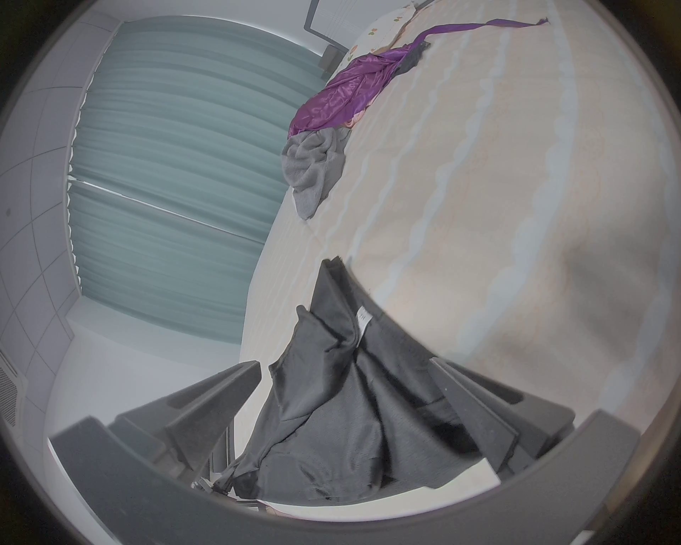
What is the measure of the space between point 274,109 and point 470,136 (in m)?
1.622

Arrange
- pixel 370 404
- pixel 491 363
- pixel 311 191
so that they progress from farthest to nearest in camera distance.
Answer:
pixel 311 191 > pixel 370 404 > pixel 491 363

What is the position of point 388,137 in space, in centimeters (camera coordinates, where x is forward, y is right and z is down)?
(21.3, 6.7, -18.5)

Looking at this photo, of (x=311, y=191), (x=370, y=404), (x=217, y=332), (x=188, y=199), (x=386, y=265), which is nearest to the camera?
(x=370, y=404)

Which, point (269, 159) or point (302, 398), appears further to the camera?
point (269, 159)

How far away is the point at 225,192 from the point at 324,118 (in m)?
1.379

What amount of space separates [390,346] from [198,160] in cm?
178.7

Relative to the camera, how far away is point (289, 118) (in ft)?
3.766

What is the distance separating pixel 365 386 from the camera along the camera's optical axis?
0.124m

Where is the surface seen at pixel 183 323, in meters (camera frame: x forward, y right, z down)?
(1.886, -2.028, 0.656)

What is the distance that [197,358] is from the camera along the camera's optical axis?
1.834 metres

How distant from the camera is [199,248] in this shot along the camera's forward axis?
1.500 metres

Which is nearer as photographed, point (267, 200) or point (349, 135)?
point (349, 135)

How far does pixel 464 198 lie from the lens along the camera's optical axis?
10.6cm

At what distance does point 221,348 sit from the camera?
2145mm

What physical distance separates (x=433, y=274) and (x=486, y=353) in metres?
0.060

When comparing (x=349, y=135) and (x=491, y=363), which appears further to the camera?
(x=349, y=135)

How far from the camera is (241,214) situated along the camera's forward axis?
146.6 centimetres

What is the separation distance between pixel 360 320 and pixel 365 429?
3.41 inches

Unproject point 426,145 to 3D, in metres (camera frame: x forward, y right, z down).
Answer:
(0.148, 0.085, -0.125)

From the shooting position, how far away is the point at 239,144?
1.150m

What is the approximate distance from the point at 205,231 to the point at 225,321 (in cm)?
120.4

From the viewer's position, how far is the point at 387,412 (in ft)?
0.311
